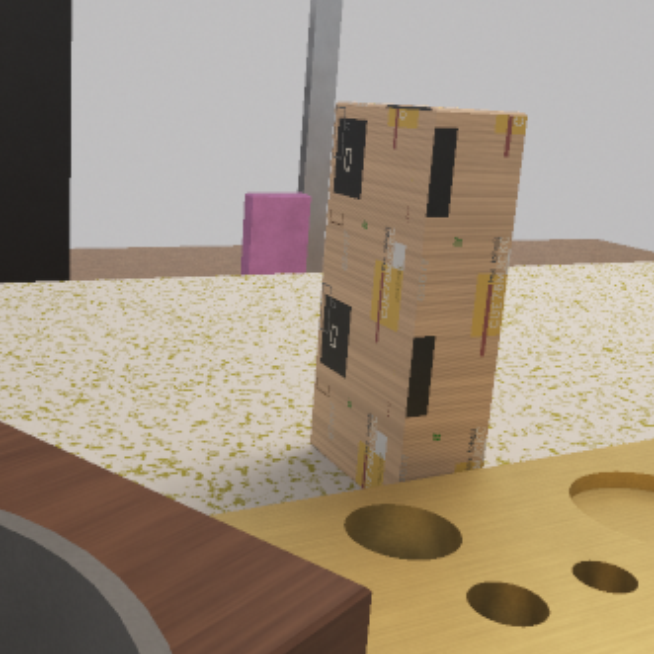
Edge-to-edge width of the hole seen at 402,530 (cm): 2.6
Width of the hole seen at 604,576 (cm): 1.3
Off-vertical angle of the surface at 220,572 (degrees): 90
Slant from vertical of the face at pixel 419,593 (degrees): 90
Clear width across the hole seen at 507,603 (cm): 1.6
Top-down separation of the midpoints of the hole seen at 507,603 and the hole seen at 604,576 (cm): 2.6
